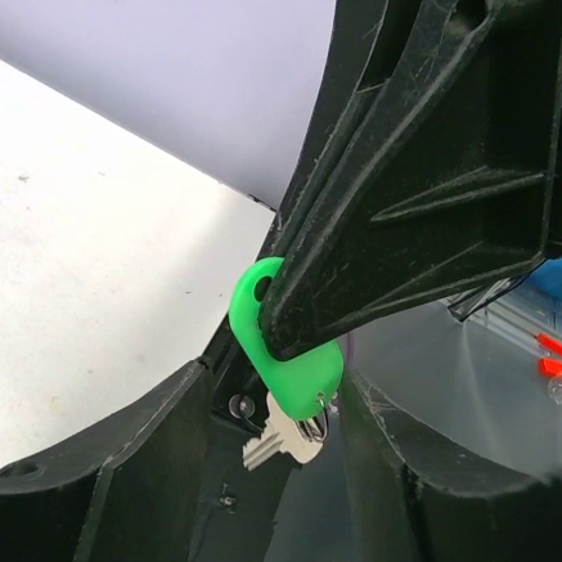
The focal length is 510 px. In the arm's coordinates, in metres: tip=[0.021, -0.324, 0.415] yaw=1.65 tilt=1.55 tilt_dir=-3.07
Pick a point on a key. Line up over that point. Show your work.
Key: at (282, 436)
Spot straight below the gripper: (272, 372)
Error right in the image ≈ 0.002 m
Error up in the image ≈ -0.021 m
Image right, in the arm's axes = (cos(yaw), sin(yaw)) = (cos(1.65), sin(1.65)) = (-0.079, 0.997)
Image up, in the arm's axes = (-sin(yaw), cos(yaw)) = (-0.997, -0.079)
Move = error right × image right + error up × image up = 0.002 × (-0.079, 0.997) + (-0.021) × (-0.997, -0.079) = (0.021, 0.004) m
New position = tip + move = (0.021, -0.324) + (0.021, 0.004) = (0.042, -0.320) m
Distance to move = √(0.021² + 0.004²) = 0.021 m
Lined up before the move (within 0.02 m)? 0.021 ≥ 0.02, so no
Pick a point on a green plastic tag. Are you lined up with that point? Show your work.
Green plastic tag: at (301, 382)
Spot straight below the gripper: (272, 372)
Error right in the image ≈ 0.001 m
Error up in the image ≈ -0.014 m
Image right, in the arm's axes = (cos(yaw), sin(yaw)) = (cos(1.65), sin(1.65)) = (-0.079, 0.997)
Image up, in the arm's axes = (-sin(yaw), cos(yaw)) = (-0.997, -0.079)
Move = error right × image right + error up × image up = 0.001 × (-0.079, 0.997) + (-0.014) × (-0.997, -0.079) = (0.014, 0.002) m
New position = tip + move = (0.021, -0.324) + (0.014, 0.002) = (0.035, -0.322) m
Distance to move = √(0.014² + 0.002²) = 0.014 m
Lined up (within 0.02 m)? 0.014 < 0.02, so yes
